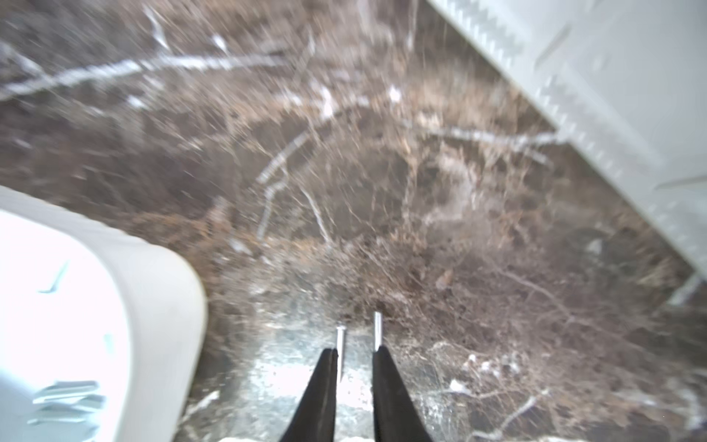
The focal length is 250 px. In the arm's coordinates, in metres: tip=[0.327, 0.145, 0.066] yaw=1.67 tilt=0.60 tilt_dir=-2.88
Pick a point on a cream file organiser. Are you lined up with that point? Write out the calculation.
Cream file organiser: at (612, 96)
Spot straight below the gripper: (352, 363)
Error right in the picture ≈ 0.114 m
Error up in the picture ≈ 0.104 m
Picture right, in the arm's axes = (cos(yaw), sin(yaw)) = (cos(1.67), sin(1.67)) = (-0.099, 0.995)
Picture up, in the arm's axes = (-sin(yaw), cos(yaw)) = (-0.995, -0.099)
Move = error right × picture right + error up × picture up = 0.114 × (-0.099, 0.995) + 0.104 × (-0.995, -0.099) = (-0.115, 0.103) m
Target = tip + move = (0.327, 0.145) + (-0.115, 0.103) = (0.212, 0.248) m
Length of the move = √((-0.115)² + 0.103²) = 0.154 m
Lined up (within 0.02 m)? 0.154 ≥ 0.02, so no
